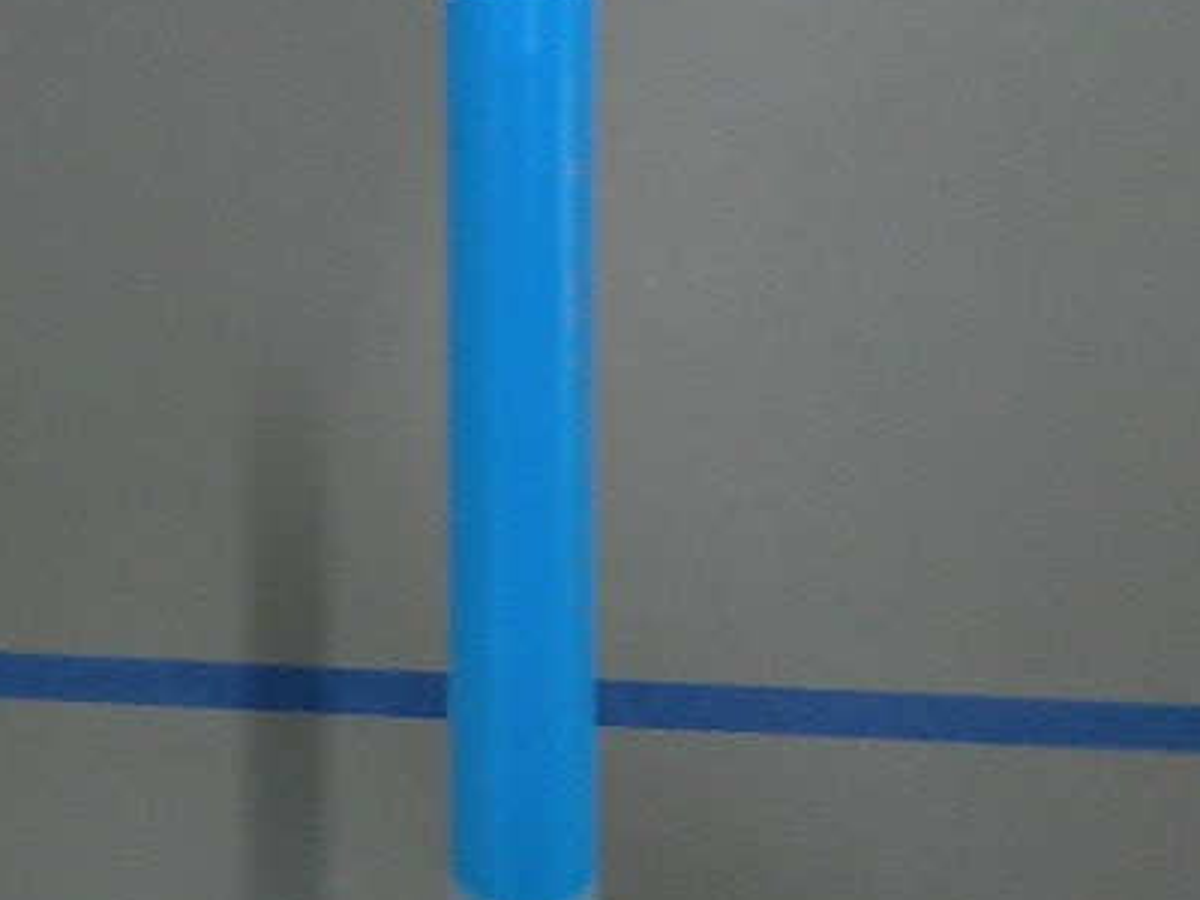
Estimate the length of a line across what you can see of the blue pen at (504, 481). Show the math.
Actual size ≈ 1.3 cm
Opposite edges: (452, 481), (590, 481)
Apparent size = 590 - 452 = 138 px
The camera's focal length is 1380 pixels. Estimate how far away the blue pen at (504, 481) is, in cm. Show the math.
Distance = focal length · actual size / apparent size = 1380 · 1.3 / 138 = 13.0 cm
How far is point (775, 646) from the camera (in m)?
0.28
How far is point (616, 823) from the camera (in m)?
0.29
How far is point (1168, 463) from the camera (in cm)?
27.9
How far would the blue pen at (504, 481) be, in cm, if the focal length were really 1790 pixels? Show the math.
Distance = focal length · actual size / apparent size = 1790 · 1.3 / 138 = 16.9 cm
